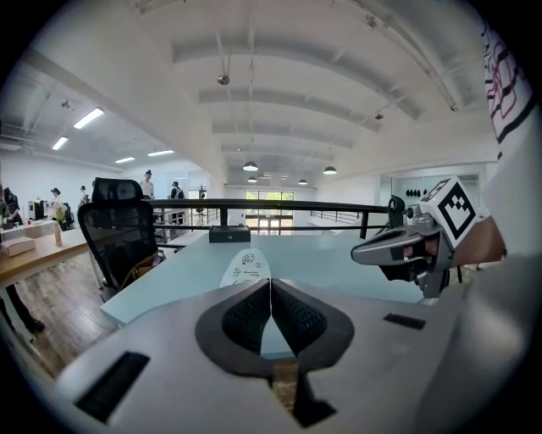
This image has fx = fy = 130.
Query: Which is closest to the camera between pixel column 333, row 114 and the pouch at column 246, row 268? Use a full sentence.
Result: Of the two, pixel column 333, row 114 and the pouch at column 246, row 268, the one nearest the camera is the pouch at column 246, row 268.
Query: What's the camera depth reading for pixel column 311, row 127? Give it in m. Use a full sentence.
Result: The camera sees pixel column 311, row 127 at a depth of 3.96 meters.
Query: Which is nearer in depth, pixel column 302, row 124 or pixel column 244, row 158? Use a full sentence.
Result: From the camera's viewpoint, the closer of pixel column 302, row 124 and pixel column 244, row 158 is pixel column 302, row 124.
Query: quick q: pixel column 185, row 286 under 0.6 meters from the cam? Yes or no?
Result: yes
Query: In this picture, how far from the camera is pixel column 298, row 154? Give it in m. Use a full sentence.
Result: The range from the camera to pixel column 298, row 154 is 5.20 meters.
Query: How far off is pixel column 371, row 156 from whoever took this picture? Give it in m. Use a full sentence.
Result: The estimated depth of pixel column 371, row 156 from the camera is 4.19 meters.
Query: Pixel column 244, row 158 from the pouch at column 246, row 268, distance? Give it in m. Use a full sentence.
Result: The segment joining pixel column 244, row 158 and the pouch at column 246, row 268 has a length of 6.05 meters.
